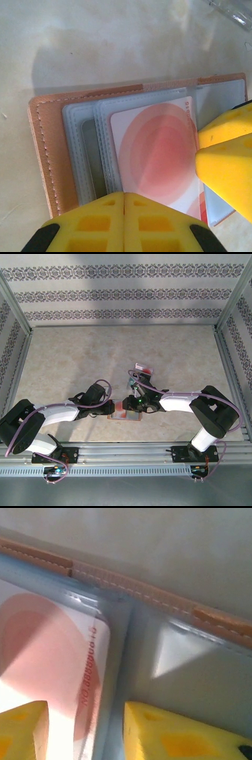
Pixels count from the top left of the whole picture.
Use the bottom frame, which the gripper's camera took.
What advance is still needed to bring the fingertips level with the pink-circled credit card at (43, 654)?
2.0 centimetres
Give me the side offset to the pink-circled credit card at (43, 654), measured from the fingertips.
1.5 centimetres to the left
